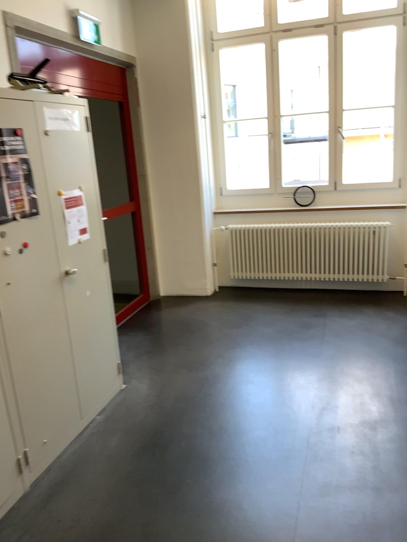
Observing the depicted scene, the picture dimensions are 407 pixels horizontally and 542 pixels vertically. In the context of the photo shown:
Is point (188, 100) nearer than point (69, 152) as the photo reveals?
No

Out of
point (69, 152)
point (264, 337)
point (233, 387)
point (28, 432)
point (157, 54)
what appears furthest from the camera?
point (157, 54)

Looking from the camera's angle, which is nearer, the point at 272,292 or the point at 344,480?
the point at 344,480

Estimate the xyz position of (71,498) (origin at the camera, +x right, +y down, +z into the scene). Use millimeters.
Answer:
(-624, 1074, 2201)

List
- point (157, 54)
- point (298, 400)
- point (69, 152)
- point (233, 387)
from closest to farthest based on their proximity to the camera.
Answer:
point (69, 152)
point (298, 400)
point (233, 387)
point (157, 54)

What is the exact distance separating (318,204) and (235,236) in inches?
36.2

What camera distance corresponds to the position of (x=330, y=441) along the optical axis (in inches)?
97.0

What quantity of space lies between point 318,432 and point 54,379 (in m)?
1.47

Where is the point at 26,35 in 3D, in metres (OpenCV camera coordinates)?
(-1.15, -1.53, 2.98)

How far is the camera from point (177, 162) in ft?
15.4

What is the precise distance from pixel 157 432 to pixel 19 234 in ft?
4.38

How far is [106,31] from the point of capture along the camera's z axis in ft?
13.0

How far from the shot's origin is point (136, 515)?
2.07m

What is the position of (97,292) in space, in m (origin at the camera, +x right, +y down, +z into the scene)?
(-0.68, 0.14, 2.98)

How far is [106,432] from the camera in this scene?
2682 mm

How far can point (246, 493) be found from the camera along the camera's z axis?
2.15 m

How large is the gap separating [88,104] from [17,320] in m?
2.84

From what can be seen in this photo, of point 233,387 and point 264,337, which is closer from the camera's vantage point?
point 233,387

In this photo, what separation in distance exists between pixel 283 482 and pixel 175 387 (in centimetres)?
111

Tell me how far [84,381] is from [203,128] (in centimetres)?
310

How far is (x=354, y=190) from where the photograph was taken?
4.66 metres

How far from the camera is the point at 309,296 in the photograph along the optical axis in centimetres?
470

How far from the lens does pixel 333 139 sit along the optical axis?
15.6 ft
